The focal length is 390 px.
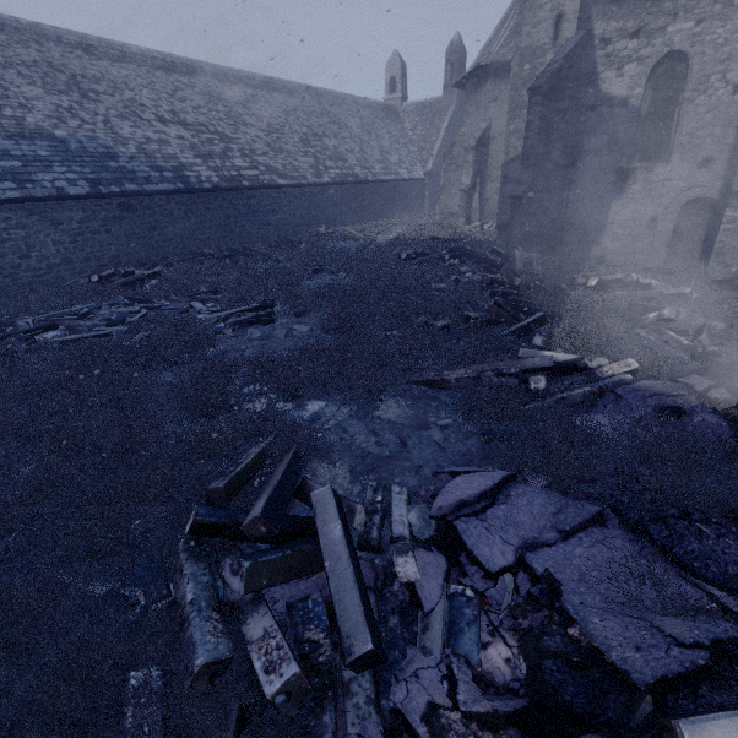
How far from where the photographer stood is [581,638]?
2349mm

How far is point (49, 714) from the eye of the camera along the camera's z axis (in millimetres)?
2045

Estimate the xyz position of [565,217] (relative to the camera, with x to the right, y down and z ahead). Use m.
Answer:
(6.35, -4.90, 12.78)

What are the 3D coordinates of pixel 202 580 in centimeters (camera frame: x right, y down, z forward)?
(-114, 144, 267)

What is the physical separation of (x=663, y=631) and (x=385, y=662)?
5.16ft

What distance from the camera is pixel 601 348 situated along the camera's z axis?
6169 mm

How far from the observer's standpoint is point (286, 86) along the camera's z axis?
2552cm

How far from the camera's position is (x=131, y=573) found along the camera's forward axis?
2970 mm

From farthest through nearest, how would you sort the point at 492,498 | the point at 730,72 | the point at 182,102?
the point at 182,102, the point at 730,72, the point at 492,498

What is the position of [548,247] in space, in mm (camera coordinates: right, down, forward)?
(5940, -4045, 13086)

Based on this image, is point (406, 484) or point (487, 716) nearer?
point (487, 716)

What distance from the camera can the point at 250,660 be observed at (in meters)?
2.14

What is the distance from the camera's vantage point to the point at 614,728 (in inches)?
74.2

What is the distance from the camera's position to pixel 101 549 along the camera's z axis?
304cm

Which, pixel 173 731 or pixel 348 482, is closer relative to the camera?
pixel 173 731

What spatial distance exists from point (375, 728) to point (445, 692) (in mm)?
417

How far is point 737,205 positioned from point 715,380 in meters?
8.18

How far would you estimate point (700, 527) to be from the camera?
9.27 feet

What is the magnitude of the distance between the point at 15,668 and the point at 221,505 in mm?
1398

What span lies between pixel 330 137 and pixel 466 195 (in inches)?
427

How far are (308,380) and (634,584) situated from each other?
4.18 m

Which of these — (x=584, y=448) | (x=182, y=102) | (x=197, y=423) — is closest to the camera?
(x=584, y=448)

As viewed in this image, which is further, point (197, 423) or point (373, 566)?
point (197, 423)
